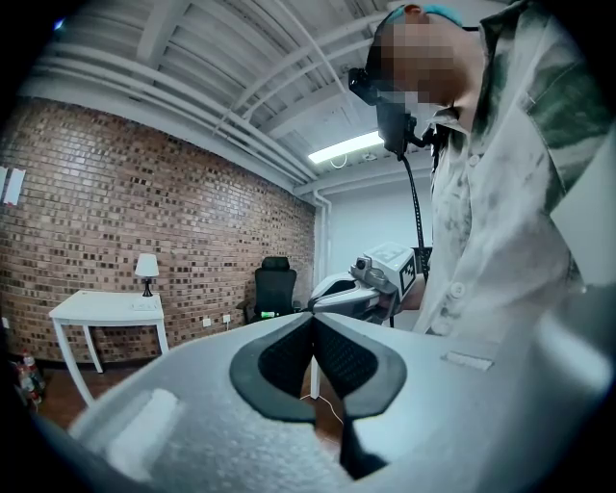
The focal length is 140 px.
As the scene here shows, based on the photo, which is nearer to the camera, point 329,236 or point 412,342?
point 412,342

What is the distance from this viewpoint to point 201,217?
4.495 ft

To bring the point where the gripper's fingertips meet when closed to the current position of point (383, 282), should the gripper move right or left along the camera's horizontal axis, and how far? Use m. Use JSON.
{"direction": "right", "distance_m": 0.106}

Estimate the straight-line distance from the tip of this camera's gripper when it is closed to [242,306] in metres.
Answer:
1.48

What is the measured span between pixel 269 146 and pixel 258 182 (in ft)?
1.81

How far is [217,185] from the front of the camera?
1.51 m

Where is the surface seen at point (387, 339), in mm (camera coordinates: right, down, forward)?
(41, 51, 63)

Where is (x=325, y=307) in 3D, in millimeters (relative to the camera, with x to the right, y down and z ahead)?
(22, 87, 184)

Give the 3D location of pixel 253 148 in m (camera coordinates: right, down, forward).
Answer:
(-0.746, -1.268, 1.674)

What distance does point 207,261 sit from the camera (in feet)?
4.63

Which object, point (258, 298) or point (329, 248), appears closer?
point (258, 298)

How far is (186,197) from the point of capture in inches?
47.88

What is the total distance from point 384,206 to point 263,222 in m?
2.09

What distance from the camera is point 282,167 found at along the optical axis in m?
2.13

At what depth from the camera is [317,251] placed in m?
3.19

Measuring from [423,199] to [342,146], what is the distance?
1762 millimetres

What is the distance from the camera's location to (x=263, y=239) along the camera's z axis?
6.877ft

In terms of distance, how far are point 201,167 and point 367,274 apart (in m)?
1.96

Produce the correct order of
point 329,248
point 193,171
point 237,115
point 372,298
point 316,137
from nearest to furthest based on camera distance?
point 372,298
point 237,115
point 193,171
point 316,137
point 329,248

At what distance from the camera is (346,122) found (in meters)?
1.60

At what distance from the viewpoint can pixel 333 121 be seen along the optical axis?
5.293 ft

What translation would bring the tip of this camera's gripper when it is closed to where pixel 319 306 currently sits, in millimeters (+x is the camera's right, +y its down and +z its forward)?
(5, 32, 75)

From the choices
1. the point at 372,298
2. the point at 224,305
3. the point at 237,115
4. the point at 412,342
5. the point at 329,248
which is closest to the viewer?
the point at 412,342

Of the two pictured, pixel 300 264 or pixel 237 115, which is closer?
pixel 237 115

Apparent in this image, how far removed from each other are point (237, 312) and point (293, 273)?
0.90 metres

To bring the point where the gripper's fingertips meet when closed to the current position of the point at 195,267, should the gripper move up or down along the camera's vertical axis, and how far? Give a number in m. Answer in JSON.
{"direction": "down", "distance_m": 0.201}

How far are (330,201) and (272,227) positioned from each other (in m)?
1.36
